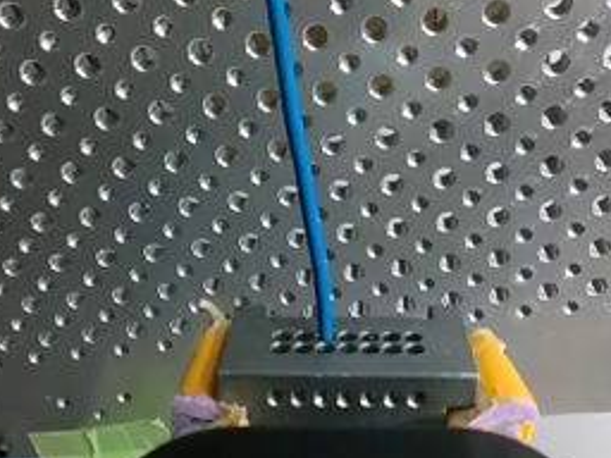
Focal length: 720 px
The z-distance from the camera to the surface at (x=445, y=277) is 11.7 in.
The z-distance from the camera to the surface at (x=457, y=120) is 10.2 in.
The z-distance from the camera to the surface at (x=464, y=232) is 11.2 in.
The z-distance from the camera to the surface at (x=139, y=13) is 9.6 in.
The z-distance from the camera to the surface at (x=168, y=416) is 13.9 in.
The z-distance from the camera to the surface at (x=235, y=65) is 9.9 in.
